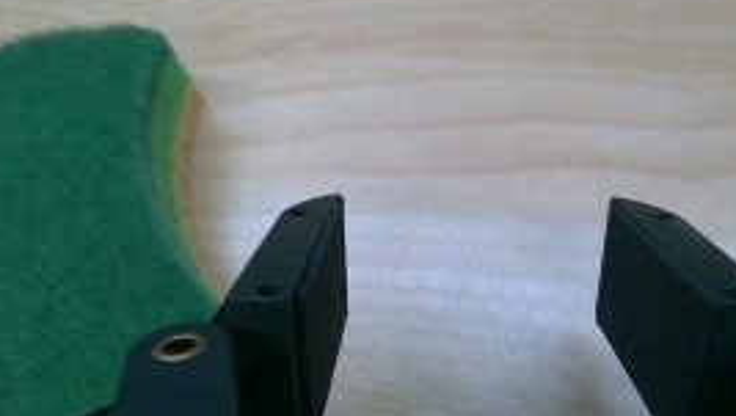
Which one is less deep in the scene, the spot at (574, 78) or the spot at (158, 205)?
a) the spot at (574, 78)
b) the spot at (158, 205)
b
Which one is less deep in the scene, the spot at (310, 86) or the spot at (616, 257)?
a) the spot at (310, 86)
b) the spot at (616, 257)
b
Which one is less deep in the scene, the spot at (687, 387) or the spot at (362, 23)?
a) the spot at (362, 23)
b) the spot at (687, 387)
b
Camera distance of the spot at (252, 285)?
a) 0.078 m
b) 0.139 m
a
